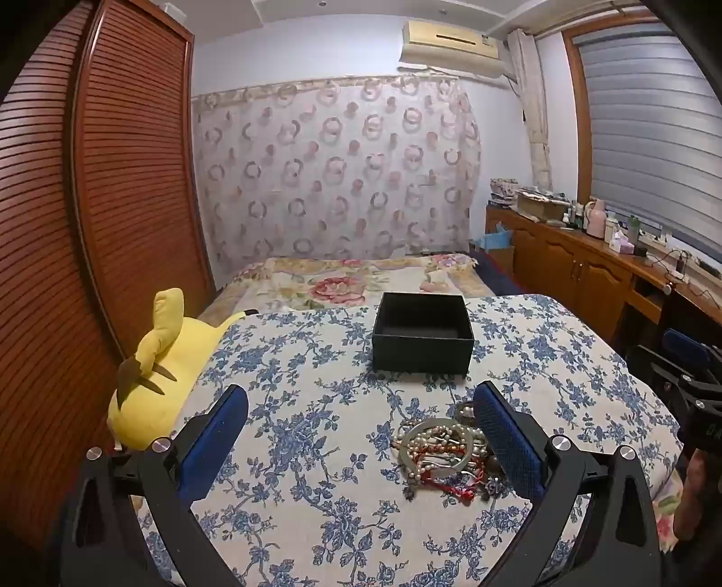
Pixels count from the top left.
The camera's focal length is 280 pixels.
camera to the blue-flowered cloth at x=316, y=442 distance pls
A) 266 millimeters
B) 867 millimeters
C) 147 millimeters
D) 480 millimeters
A
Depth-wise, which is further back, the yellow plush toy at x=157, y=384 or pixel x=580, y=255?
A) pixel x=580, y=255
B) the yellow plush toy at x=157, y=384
A
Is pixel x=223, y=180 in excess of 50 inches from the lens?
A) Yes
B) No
A
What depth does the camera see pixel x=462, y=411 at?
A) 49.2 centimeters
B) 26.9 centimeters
B
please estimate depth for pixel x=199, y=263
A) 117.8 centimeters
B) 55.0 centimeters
A
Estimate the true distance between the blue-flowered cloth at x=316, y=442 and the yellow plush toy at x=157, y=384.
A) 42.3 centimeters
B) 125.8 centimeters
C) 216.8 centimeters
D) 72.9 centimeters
A
